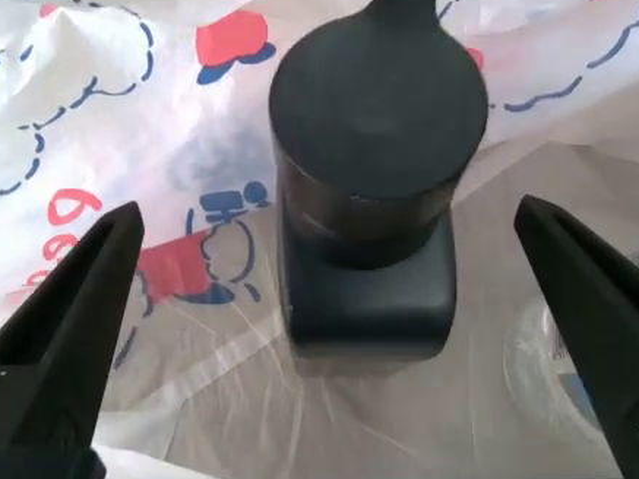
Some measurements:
Check which of the point at (228, 284) and the point at (516, 95) is farther from the camera.
the point at (228, 284)
Which object has the greater depth, the point at (43, 414) or the point at (499, 340)?
the point at (499, 340)
What is the depth value of the point at (201, 216)?
0.189 meters
What distance separates the point at (258, 180) from the camera?
0.184 meters
How far is the point at (221, 124) from me, looking through this camera?
0.172 meters
Give the 3D distance separating the point at (499, 340) and the point at (221, 124).
0.134 meters
